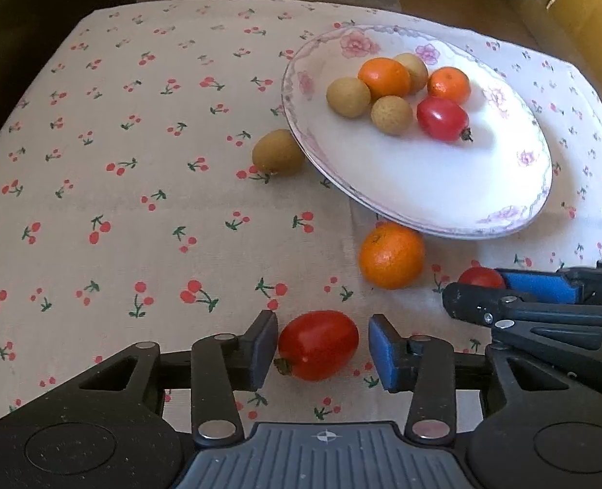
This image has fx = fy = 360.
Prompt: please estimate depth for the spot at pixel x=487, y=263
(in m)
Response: Approx. 0.199 m

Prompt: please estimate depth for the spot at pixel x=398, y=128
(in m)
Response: Approx. 0.212 m

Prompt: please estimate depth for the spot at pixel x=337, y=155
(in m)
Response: Approx. 0.205 m

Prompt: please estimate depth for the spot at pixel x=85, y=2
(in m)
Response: Approx. 0.320 m

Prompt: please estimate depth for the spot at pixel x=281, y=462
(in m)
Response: Approx. 0.051 m

